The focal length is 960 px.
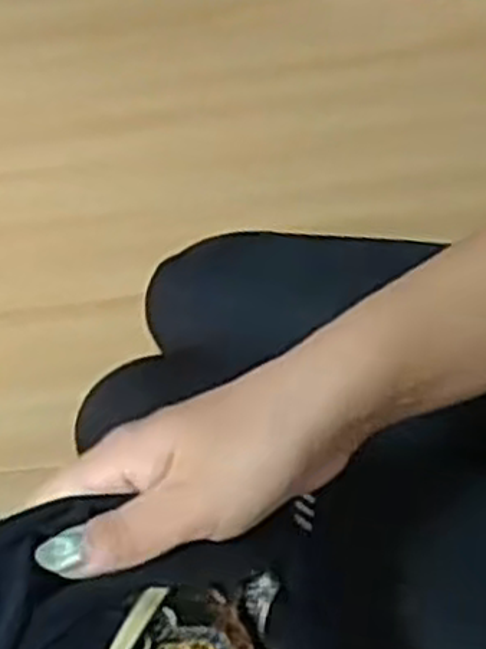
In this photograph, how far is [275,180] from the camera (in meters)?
1.206

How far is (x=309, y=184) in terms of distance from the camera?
120.3cm

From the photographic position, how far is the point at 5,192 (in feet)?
4.075

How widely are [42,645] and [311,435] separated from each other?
12.2 cm

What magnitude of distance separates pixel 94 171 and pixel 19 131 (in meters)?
0.129

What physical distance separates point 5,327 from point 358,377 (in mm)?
870

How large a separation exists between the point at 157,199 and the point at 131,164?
0.060 metres

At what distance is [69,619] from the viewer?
1.196 feet

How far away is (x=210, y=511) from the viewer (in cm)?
36.5

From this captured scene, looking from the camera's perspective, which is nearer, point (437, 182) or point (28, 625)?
point (28, 625)

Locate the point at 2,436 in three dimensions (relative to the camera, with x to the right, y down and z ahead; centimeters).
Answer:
(-27.1, 12.3, 110.4)

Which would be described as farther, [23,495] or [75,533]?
[23,495]

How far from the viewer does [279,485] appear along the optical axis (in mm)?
371

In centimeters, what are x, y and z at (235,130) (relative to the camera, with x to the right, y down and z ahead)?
(-1.0, -25.1, 122.1)

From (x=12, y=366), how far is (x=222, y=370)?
59.1 cm

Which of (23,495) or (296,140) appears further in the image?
(296,140)

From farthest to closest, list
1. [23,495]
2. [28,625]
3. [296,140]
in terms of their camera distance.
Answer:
[296,140] → [23,495] → [28,625]

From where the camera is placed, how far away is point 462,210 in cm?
117.3

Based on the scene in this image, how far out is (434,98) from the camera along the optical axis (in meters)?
1.214

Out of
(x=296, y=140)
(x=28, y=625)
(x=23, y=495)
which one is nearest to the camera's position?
(x=28, y=625)

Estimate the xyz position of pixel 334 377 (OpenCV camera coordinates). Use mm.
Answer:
(34, 19, 368)

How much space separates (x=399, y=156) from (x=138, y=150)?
13.10 inches

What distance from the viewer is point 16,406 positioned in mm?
1121
